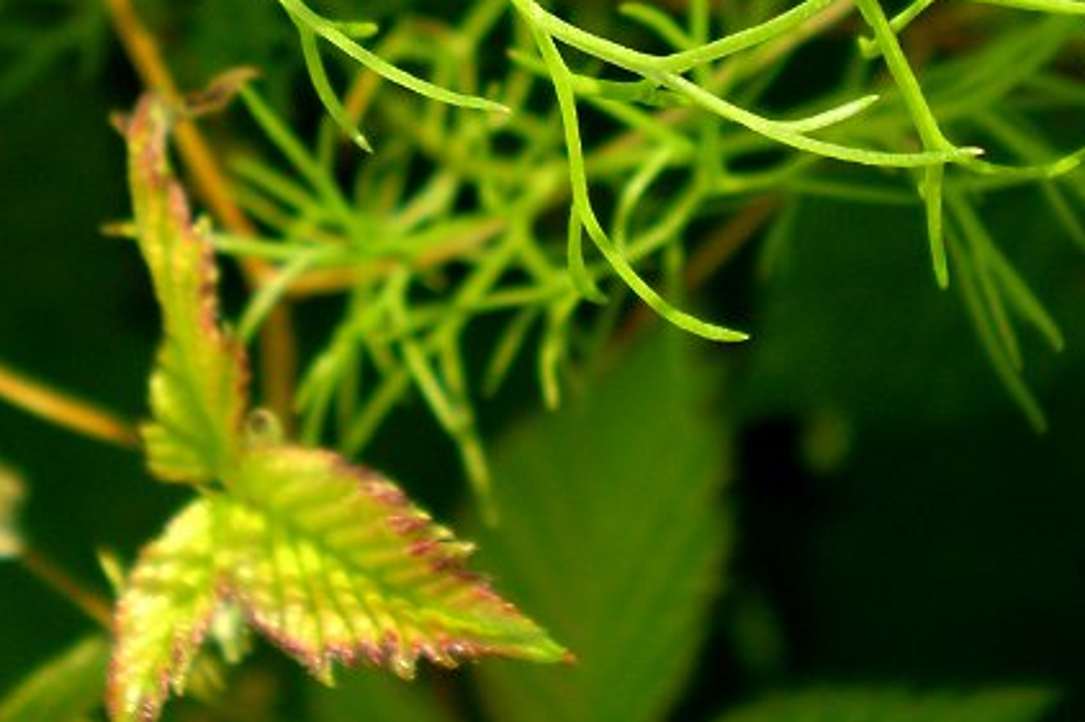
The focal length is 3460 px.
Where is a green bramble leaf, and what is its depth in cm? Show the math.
Position in the image: (271, 510)
Edge pixels: (132, 119), (404, 674)
Apparent size = sqrt((404 - 132)**2 + (674 - 119)**2) = 618 px
Physical size ~ 2.8 cm
Depth = focal length * physical size / apparent size = 3460 * 2.8 / 618 = 15.7 cm
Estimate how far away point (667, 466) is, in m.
0.184
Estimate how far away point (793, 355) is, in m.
0.206
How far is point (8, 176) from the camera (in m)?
0.221
